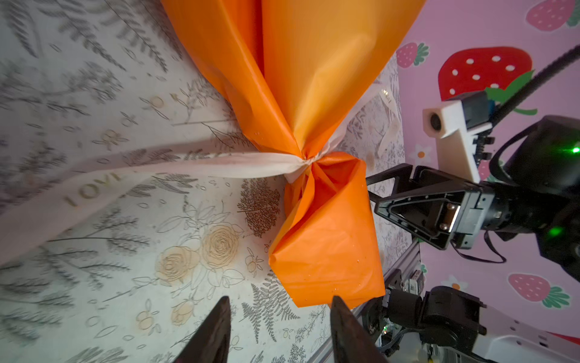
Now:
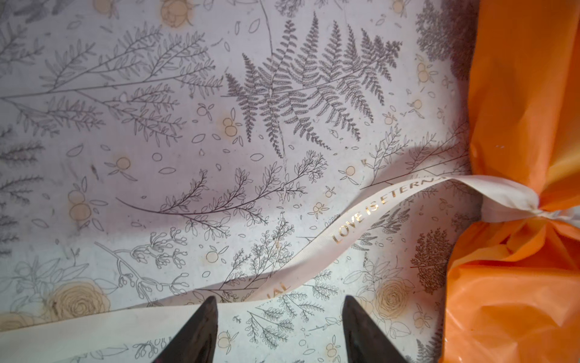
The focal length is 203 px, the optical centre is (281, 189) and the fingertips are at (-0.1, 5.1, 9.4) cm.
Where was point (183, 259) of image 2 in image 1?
out of view
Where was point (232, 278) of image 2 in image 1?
out of view
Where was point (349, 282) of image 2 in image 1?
[166, 230]
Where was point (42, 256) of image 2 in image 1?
out of view
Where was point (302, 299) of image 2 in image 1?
[88, 258]
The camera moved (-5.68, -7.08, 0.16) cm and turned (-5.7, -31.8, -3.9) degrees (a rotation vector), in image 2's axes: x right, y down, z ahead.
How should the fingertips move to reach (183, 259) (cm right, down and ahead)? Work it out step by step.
Same point in image 1: out of view, so can't triangulate
Estimated depth ≈ 15.7 cm
Right of the camera ≈ -7.6 cm
Down from the camera ≈ 5.0 cm
Offset = (right, down, depth) - fingertips = (-7.6, 5.0, 15.7) - (-0.1, 5.1, 9.4) = (-7.5, -0.1, 6.3) cm
Between the fingers? no
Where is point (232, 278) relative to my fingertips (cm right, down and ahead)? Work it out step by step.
Same point in image 1: out of view, so can't triangulate
Estimated depth ≈ 16.6 cm
Right of the camera ≈ -4.0 cm
Down from the camera ≈ 6.7 cm
Offset = (right, down, depth) - fingertips = (-4.0, 6.7, 16.6) - (-0.1, 5.1, 9.4) = (-3.9, 1.6, 7.2) cm
Between the fingers? no
